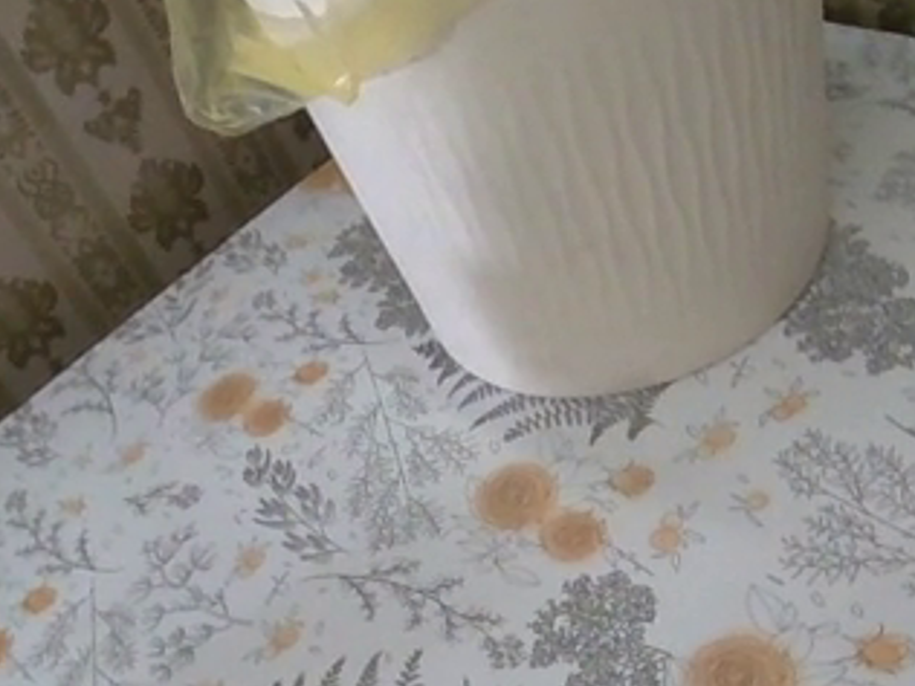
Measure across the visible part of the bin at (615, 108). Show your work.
Actual size ≈ 28.1 cm
Opposite edges: (183, 92), (823, 92)
Apparent size = 823 − 183 = 640 px
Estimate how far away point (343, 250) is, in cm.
74.2
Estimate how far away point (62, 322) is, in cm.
83.3
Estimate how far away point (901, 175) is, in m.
0.59
